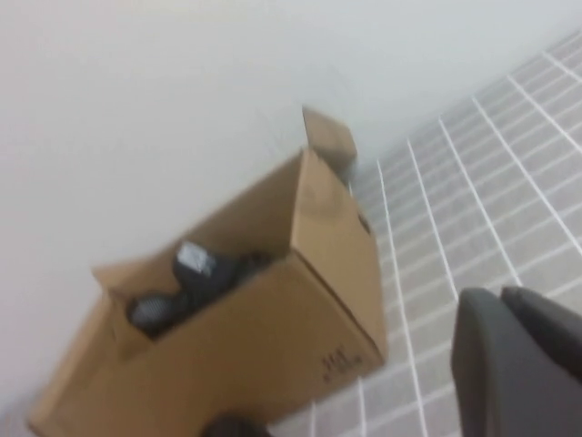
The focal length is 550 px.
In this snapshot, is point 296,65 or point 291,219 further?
point 296,65

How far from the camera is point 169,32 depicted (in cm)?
71.5

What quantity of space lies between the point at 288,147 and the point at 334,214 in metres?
0.301

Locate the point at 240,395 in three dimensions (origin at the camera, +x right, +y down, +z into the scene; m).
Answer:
(-0.037, 0.148, 0.475)

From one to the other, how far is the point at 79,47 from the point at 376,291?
512mm

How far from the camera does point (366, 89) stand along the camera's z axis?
749 millimetres

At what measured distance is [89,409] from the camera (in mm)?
496

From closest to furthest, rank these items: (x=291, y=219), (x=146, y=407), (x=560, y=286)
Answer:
(x=560, y=286)
(x=146, y=407)
(x=291, y=219)

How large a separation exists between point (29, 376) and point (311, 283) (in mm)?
823

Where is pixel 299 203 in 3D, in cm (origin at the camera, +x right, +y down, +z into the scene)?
(1.4, -1.8, 45.1)

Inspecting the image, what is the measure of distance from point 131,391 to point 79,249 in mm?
472

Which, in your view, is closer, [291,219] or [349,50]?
[291,219]

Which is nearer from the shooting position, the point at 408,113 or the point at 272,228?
the point at 272,228

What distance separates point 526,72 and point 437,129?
0.404 ft

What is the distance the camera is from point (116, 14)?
70.4cm

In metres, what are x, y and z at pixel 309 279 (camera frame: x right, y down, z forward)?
(0.020, 0.041, 0.410)

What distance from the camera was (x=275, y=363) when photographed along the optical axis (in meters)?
0.453

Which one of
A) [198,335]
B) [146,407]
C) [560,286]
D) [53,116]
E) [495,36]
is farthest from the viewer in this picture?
[53,116]

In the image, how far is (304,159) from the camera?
1.731 feet

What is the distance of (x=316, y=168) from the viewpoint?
54.0cm

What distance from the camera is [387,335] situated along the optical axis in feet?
1.526

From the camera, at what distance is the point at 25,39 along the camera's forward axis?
0.722m

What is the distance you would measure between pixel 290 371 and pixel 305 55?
1.449 feet
